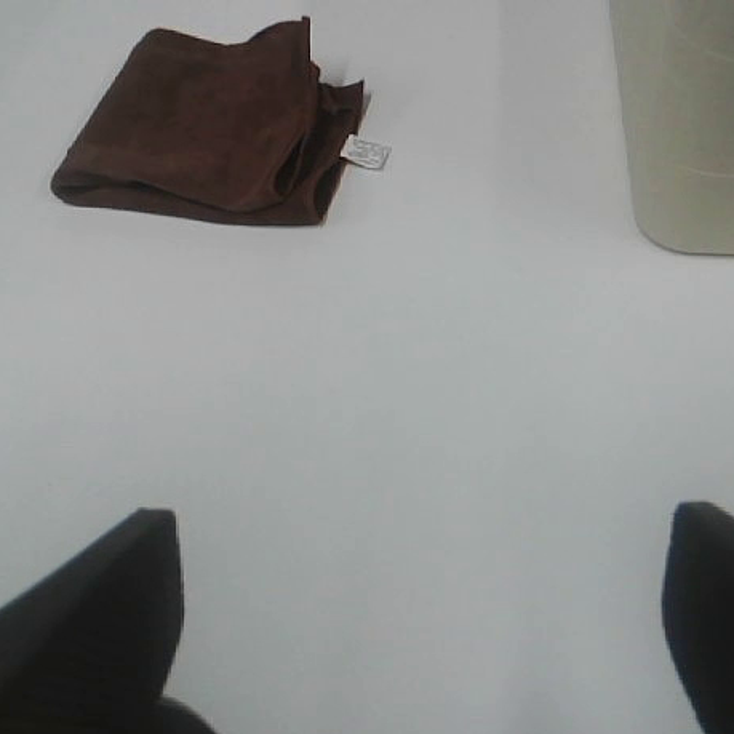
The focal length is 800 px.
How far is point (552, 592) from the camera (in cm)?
35.3
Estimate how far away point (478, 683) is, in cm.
33.1
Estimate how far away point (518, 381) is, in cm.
42.3
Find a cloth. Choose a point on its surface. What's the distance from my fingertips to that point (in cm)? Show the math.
Where the fingertips would meet: at (420, 564), depth ~ 12.0 cm
Cloth: at (211, 131), depth ~ 53.8 cm
Ahead = object depth - fingertip depth = 53.8 - 12.0 = 41.8 cm
Right of the fingertips ~ -13.9 cm
Down from the fingertips ~ -18.1 cm
Straight-line distance = sqrt(ahead**2 + right**2 + down**2) = sqrt(41.8**2 + (-13.9)**2 + (-18.1)**2) = 47.6 cm
